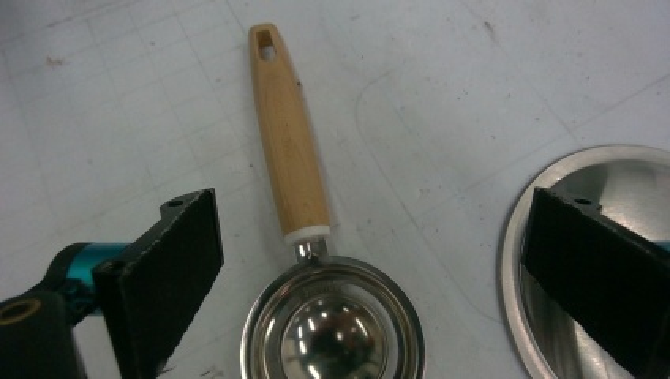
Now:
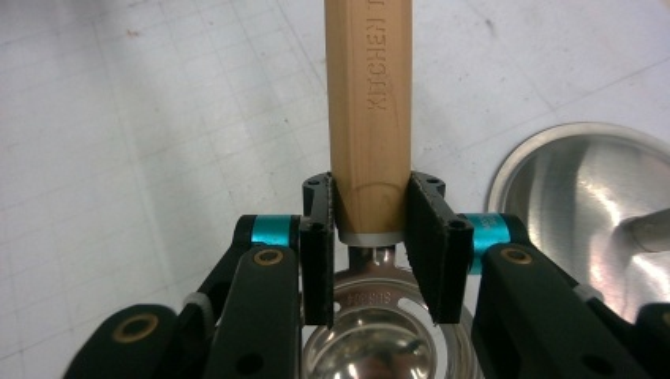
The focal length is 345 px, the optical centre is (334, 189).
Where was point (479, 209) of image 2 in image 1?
[491, 265]
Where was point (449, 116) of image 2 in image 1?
[448, 147]
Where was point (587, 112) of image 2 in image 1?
[609, 132]
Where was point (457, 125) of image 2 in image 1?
[458, 158]
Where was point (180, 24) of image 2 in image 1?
[115, 47]
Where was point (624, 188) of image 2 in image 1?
[663, 229]
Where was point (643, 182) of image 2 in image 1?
out of view
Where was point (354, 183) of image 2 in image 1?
moved
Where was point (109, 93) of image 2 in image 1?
[28, 143]
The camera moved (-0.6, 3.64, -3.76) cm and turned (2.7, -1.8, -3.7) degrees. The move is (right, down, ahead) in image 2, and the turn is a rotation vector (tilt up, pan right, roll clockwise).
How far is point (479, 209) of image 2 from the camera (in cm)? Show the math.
In image 1: (491, 265)
Lens distortion: small
Without the rotation = (491, 265) rotated by (-2.7, 1.8, 3.7) degrees = (500, 294)
Disparity in y = 294 - 209 = 85 px
Pixels from centre = 294 - 189 = 105 px
Depth = (focal length × move down - pixels from centre × move ahead) / disparity = (345 × 3.64 - 105 × (-3.76)) / 85 = (1255.8 - (-394.8)) / 85 = 1650.6 / 85 = 19.4 cm
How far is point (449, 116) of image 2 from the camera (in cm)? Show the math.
In image 1: (448, 147)
Lens distortion: small
Without the rotation = (448, 147) rotated by (-2.7, 1.8, 3.7) degrees = (462, 171)
Disparity in y = 171 - 116 = 55 px
Pixels from centre = 171 - 189 = -18 px
Depth = (focal length × move down - pixels from centre × move ahead) / disparity = (345 × 3.64 - (-18) × (-3.76)) / 55 = (1255.8 - 67.68) / 55 = 1188.12 / 55 = 21.6 cm
